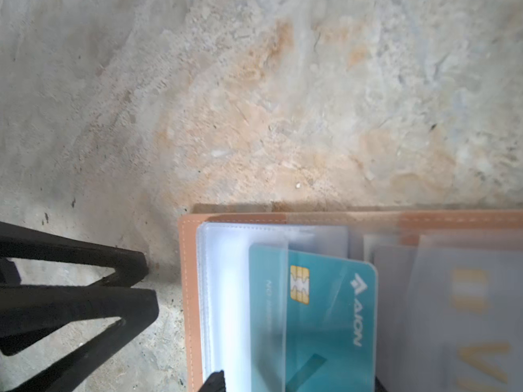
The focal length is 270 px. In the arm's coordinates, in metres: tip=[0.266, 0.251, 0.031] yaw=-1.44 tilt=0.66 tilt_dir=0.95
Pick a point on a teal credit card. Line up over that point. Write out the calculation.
Teal credit card: at (330, 349)
Spot straight below the gripper: (293, 383)
Error right in the image ≈ 0.017 m
Error up in the image ≈ 0.019 m
Image right, in the arm's axes = (cos(yaw), sin(yaw)) = (cos(-1.44), sin(-1.44)) = (0.130, -0.991)
Image up, in the arm's axes = (-sin(yaw), cos(yaw)) = (0.991, 0.130)
Move = error right × image right + error up × image up = 0.017 × (0.130, -0.991) + 0.019 × (0.991, 0.130) = (0.021, -0.014) m
New position = tip + move = (0.266, 0.251) + (0.021, -0.014) = (0.287, 0.237) m
Length of the move = √(0.021² + (-0.014)²) = 0.025 m
Lined up before moving (within 0.02 m)? 0.025 ≥ 0.02, so no
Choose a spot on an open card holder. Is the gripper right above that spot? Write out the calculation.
Open card holder: at (189, 308)
Spot straight below the gripper: (293, 383)
Error right in the image ≈ -0.073 m
Error up in the image ≈ 0.010 m
Image right, in the arm's axes = (cos(yaw), sin(yaw)) = (cos(-1.44), sin(-1.44)) = (0.130, -0.991)
Image up, in the arm's axes = (-sin(yaw), cos(yaw)) = (0.991, 0.130)
Move = error right × image right + error up × image up = -0.073 × (0.130, -0.991) + 0.010 × (0.991, 0.130) = (0.000, 0.074) m
New position = tip + move = (0.266, 0.251) + (0.000, 0.074) = (0.266, 0.325) m
Length of the move = √(0.000² + 0.074²) = 0.074 m
Lined up (within 0.02 m)? 0.074 ≥ 0.02, so no
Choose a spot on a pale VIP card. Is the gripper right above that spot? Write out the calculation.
Pale VIP card: at (521, 328)
Spot straight below the gripper: (293, 383)
Error right in the image ≈ 0.065 m
Error up in the image ≈ 0.027 m
Image right, in the arm's axes = (cos(yaw), sin(yaw)) = (cos(-1.44), sin(-1.44)) = (0.130, -0.991)
Image up, in the arm's axes = (-sin(yaw), cos(yaw)) = (0.991, 0.130)
Move = error right × image right + error up × image up = 0.065 × (0.130, -0.991) + 0.027 × (0.991, 0.130) = (0.035, -0.061) m
New position = tip + move = (0.266, 0.251) + (0.035, -0.061) = (0.301, 0.190) m
Length of the move = √(0.035² + (-0.061)²) = 0.070 m
Lined up (within 0.02 m)? 0.070 ≥ 0.02, so no
